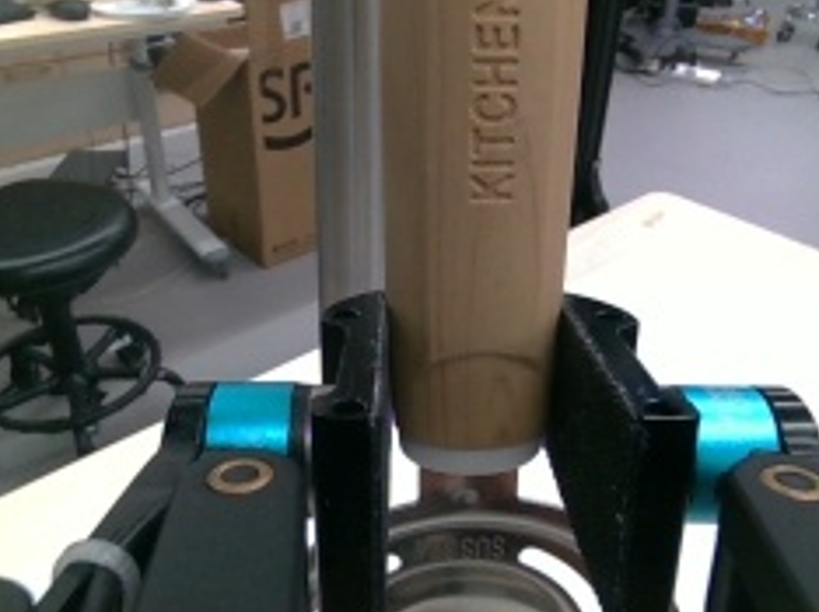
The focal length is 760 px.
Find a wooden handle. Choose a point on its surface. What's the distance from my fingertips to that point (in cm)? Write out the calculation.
Where the fingertips would meet: pixel (464, 372), depth: about 11.4 cm
Wooden handle: pixel (481, 166), depth: about 8.8 cm
Forward = object depth - fingertip depth = 8.8 - 11.4 = -2.6 cm
Right of the fingertips: about 0.0 cm
Down from the fingertips: about -2.6 cm
Straight-line distance = sqrt(forward^2 + right^2 + down^2) = sqrt((-2.6)^2 + 0.0^2 + (-2.6)^2) = 3.7 cm
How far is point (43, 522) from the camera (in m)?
0.462
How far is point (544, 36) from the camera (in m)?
0.084
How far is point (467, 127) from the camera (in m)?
0.087
